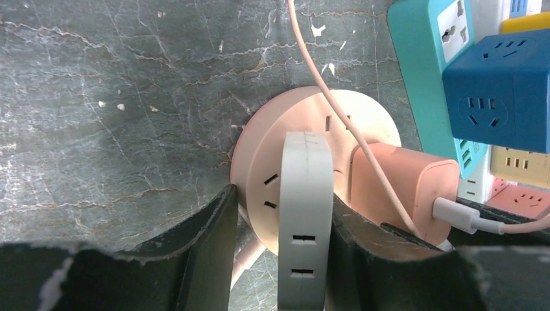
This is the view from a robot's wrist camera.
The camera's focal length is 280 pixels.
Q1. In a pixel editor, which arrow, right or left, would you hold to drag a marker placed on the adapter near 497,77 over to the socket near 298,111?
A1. Left.

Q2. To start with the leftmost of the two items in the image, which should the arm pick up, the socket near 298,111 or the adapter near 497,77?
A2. The socket.

